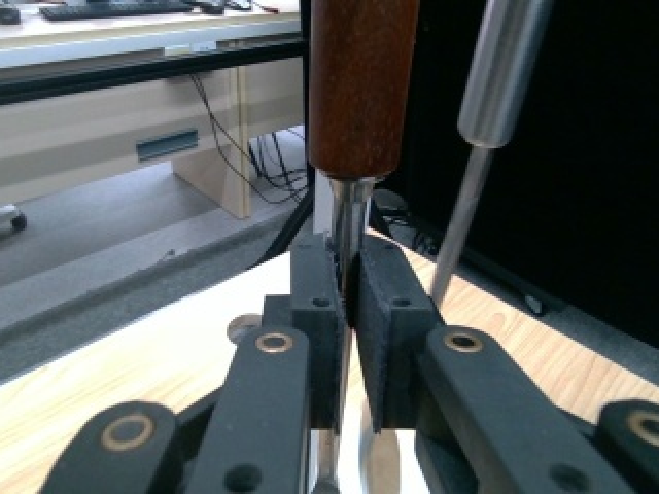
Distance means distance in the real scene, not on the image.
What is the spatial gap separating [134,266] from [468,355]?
1.55m

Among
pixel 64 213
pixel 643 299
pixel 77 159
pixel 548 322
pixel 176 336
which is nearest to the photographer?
pixel 176 336

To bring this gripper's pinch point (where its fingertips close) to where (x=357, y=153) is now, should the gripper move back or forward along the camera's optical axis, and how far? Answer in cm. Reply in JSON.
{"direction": "back", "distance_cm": 2.4}

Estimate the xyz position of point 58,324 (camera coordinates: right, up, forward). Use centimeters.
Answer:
(-78.4, -22.4, 123.4)

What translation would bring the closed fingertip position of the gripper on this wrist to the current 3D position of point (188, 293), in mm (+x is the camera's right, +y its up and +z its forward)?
(-448, -139, 1269)

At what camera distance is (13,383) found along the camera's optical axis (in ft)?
1.26

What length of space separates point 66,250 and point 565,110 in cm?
156.2

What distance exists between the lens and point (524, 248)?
121.0 centimetres

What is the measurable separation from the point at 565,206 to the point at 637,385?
74.7 cm

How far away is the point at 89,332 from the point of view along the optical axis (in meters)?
1.22

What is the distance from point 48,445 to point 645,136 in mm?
1114

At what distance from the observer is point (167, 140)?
1391 millimetres

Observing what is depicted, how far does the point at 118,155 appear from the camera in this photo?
1302 millimetres

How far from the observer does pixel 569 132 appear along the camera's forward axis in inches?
40.72

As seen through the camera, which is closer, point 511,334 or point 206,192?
point 511,334

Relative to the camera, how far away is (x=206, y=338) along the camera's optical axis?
17.67 inches

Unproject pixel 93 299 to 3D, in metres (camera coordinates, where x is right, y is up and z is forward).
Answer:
(-0.727, -0.162, 1.325)

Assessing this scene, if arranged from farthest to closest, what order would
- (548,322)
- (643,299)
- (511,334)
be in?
1. (548,322)
2. (643,299)
3. (511,334)

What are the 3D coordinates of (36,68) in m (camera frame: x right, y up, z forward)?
(-0.710, 0.431, 1.025)

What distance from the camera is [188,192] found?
190.3cm

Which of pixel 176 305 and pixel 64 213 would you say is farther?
pixel 64 213

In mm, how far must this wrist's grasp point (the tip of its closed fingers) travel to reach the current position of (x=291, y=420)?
62

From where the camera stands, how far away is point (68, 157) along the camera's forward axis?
3.956 feet

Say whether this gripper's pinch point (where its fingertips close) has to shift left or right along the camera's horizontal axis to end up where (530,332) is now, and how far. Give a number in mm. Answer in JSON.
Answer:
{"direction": "right", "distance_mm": 210}

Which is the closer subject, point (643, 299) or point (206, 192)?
point (643, 299)

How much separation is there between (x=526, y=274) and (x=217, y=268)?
943mm

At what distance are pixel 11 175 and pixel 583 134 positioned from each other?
4.620ft
